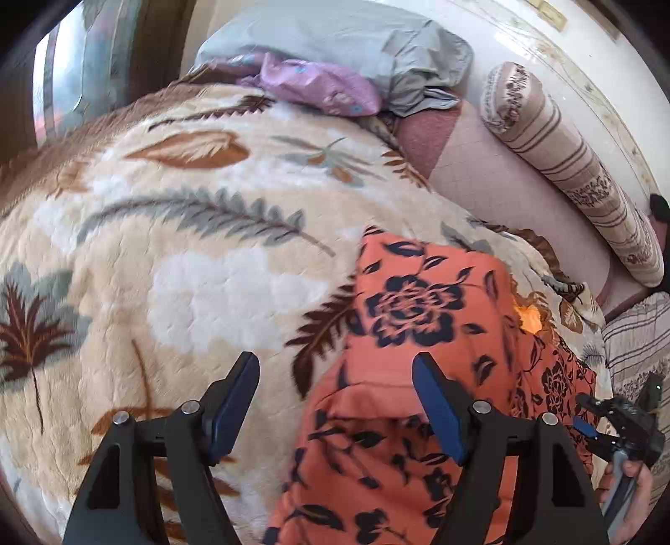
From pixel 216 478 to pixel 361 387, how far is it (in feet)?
0.32

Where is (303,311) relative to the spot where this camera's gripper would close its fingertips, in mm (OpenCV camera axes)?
(-21, -17, 50)

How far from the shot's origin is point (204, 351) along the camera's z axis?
13.6 centimetres

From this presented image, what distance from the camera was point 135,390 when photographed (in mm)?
101

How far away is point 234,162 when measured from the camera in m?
0.25

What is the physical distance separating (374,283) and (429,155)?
0.37 m

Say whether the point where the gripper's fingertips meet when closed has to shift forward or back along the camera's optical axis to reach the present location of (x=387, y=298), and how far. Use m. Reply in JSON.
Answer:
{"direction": "forward", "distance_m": 0.051}

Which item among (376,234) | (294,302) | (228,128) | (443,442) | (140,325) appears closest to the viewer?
(443,442)

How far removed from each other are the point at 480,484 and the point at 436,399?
0.04 meters

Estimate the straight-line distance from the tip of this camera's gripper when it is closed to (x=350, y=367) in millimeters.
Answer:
24

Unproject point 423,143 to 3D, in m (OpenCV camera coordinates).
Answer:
(0.171, -0.274, 0.416)

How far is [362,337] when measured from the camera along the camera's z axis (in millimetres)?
164

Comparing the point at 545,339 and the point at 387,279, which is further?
the point at 545,339

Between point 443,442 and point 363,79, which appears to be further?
point 363,79

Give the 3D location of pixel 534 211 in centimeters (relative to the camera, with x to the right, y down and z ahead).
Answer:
(41.8, -15.8, 39.7)

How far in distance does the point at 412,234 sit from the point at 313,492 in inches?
10.63

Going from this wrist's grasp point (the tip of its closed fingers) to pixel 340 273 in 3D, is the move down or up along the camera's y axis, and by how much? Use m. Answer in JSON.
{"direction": "up", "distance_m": 0.046}

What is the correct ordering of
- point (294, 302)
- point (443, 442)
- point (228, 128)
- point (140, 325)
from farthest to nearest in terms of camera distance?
point (228, 128)
point (294, 302)
point (140, 325)
point (443, 442)

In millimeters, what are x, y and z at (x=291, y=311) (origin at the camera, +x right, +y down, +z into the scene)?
(-30, 17, 176)

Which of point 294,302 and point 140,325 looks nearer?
point 140,325

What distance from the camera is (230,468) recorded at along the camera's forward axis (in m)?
0.10

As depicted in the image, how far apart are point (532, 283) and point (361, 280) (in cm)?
37.5

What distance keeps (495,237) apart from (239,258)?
0.44 meters

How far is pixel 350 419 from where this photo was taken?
128 millimetres

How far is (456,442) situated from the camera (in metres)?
0.06

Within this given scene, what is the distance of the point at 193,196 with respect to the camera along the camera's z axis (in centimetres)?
20.2

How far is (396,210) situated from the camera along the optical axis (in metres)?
0.31
